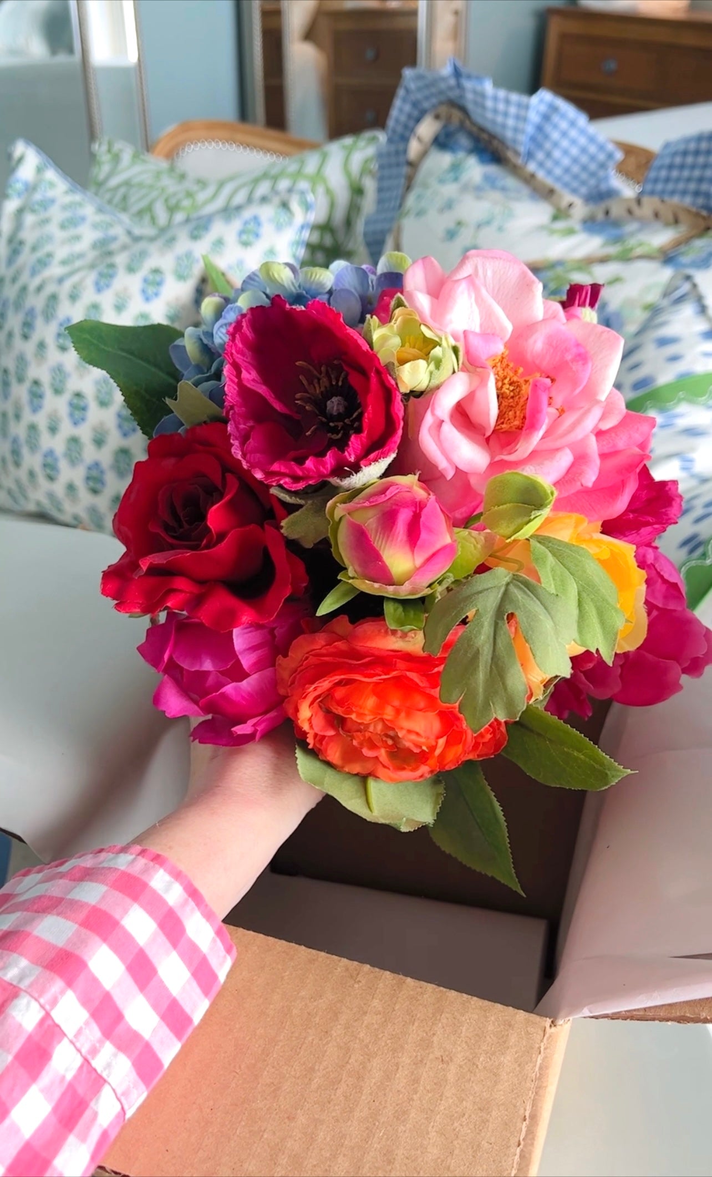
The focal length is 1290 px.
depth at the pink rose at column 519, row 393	526 millimeters
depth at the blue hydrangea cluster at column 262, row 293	581 millimeters
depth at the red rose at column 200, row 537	526 millimeters
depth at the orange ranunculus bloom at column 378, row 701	518 millimeters
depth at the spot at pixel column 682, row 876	548 millimeters
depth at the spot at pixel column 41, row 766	743 millimeters
